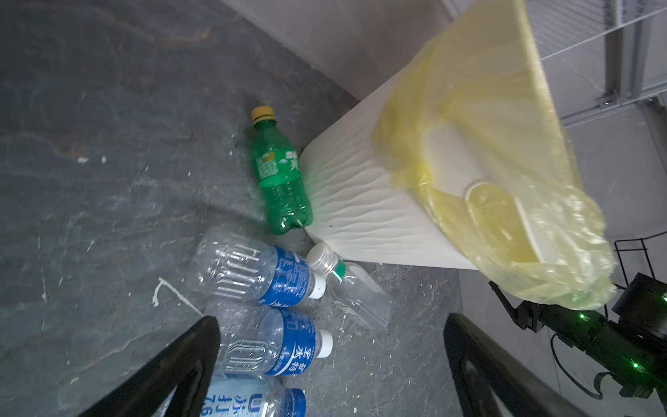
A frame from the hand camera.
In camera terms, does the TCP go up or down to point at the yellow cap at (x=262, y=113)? up
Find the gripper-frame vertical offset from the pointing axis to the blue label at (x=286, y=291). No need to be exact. down by 12 cm
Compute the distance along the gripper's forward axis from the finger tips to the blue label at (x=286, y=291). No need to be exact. 13 cm
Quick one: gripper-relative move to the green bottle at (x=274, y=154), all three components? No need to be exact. left by 7 cm, then up by 0 cm, then forward by 22 cm
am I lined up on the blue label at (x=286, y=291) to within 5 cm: no
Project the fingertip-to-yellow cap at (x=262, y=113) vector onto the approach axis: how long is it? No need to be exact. 27 cm
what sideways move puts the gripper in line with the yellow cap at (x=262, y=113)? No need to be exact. left by 9 cm
